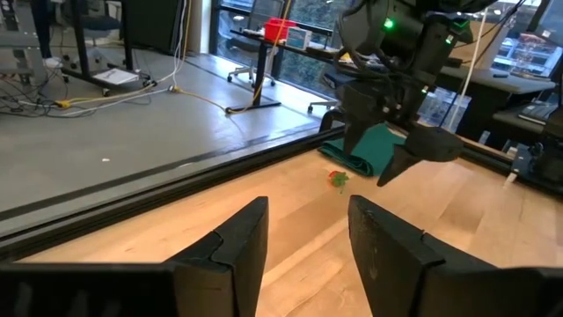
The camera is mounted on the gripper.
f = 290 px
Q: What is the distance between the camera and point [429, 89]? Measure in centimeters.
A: ~34.2 cm
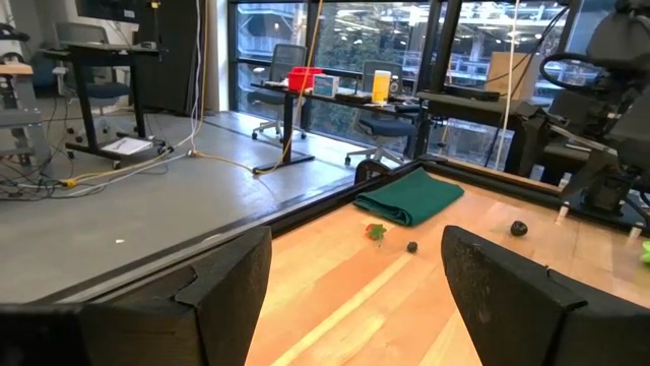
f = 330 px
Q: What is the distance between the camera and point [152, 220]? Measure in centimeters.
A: ~207.2 cm
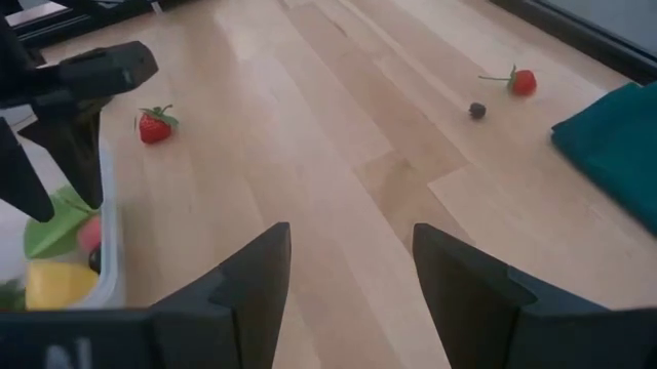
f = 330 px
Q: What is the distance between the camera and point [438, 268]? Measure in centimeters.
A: ~8.9 cm
